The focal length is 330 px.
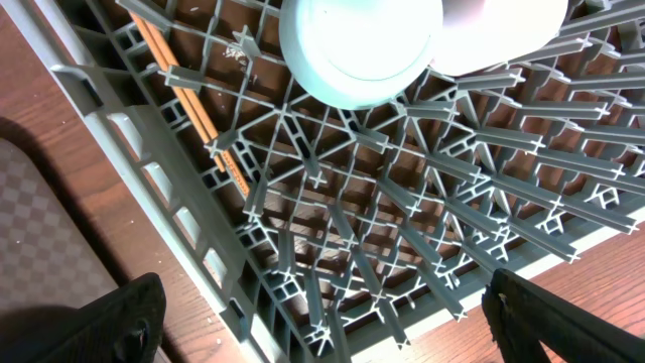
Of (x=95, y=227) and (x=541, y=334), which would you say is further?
(x=95, y=227)

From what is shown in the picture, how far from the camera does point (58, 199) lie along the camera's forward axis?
12.05 inches

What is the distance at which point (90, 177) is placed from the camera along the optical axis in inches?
11.96

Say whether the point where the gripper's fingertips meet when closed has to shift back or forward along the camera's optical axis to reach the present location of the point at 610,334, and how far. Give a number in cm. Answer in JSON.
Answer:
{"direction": "back", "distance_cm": 3.5}

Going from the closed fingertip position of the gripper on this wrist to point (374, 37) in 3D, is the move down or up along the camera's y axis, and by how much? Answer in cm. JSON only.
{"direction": "up", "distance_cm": 12.6}

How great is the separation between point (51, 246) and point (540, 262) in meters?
0.49

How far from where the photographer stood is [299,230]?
0.33 metres

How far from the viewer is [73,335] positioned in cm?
6.2

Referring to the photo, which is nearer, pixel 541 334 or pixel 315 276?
pixel 541 334

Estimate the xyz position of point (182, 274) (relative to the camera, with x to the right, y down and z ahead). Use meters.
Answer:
(-0.140, 0.097, 0.334)

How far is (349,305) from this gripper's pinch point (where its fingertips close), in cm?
28.0

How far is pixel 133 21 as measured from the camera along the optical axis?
270 mm

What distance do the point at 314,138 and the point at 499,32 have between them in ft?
0.53

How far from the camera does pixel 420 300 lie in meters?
0.35

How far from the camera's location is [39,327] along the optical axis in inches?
12.96

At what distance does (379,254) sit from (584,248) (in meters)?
0.22

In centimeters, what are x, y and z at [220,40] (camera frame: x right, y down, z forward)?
(-8.2, -11.4, 26.8)

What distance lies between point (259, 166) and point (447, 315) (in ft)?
0.80

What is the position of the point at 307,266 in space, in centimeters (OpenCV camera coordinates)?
(-1.2, 9.0, 33.9)

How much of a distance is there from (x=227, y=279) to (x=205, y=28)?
8.44 inches

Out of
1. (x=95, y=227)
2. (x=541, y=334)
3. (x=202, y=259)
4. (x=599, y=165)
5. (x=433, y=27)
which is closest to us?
(x=541, y=334)

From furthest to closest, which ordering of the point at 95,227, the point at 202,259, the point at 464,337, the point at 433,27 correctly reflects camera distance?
the point at 464,337
the point at 95,227
the point at 202,259
the point at 433,27

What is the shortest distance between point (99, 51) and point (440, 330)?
0.44 m

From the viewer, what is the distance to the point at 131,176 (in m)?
0.21

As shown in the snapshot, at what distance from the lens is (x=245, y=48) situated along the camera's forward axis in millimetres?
268

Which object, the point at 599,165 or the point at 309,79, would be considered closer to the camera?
the point at 309,79

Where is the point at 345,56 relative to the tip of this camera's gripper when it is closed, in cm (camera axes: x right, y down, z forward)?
(1.7, -11.4, 11.5)
